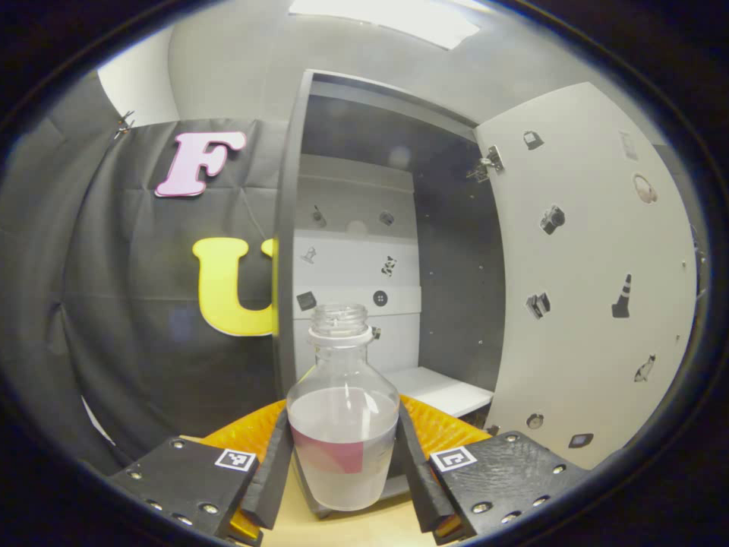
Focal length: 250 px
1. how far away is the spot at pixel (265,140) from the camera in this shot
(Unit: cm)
Close to 76.9 cm.
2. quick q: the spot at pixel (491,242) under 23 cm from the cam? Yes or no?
No.
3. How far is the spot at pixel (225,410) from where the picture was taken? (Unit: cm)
Close to 54.4 cm.
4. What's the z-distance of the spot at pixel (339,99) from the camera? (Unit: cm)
About 31.8 cm from the camera.
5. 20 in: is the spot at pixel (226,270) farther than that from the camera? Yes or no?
Yes.
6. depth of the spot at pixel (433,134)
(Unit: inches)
17.6 in, roughly.
